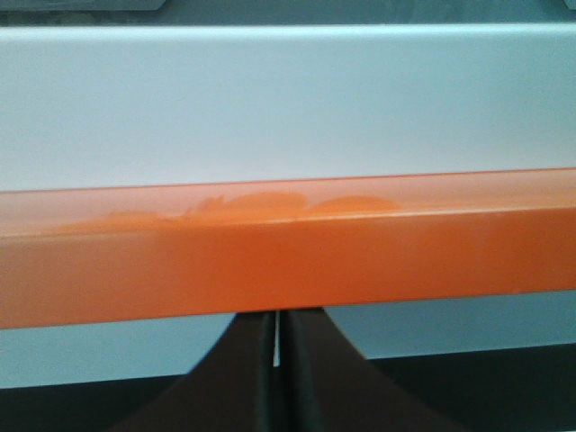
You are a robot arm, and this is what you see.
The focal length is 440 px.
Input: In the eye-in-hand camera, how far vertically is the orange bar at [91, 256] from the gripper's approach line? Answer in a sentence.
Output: From the hand camera's perspective, the orange bar at [91, 256] is offset from the gripper centerline by 0.027m up.
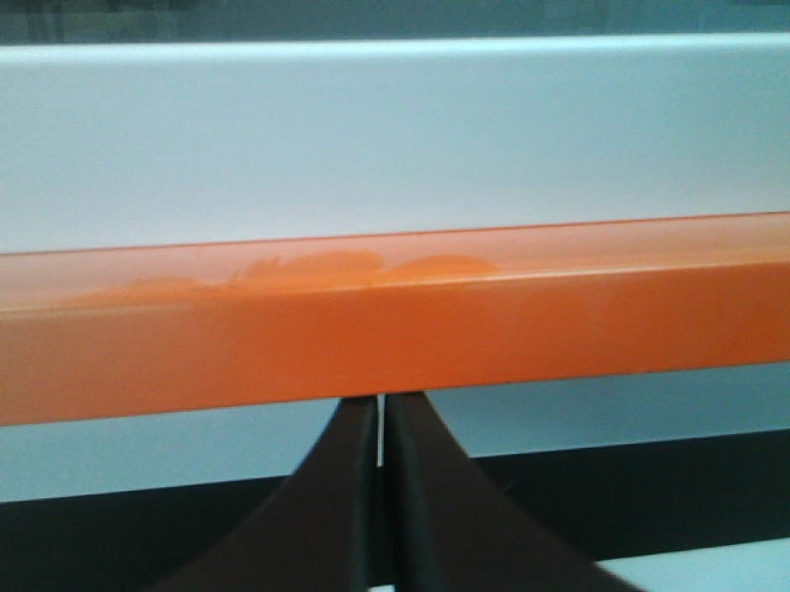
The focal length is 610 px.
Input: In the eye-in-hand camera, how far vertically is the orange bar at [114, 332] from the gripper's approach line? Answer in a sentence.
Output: From the hand camera's perspective, the orange bar at [114, 332] is offset from the gripper centerline by 0.025m up.
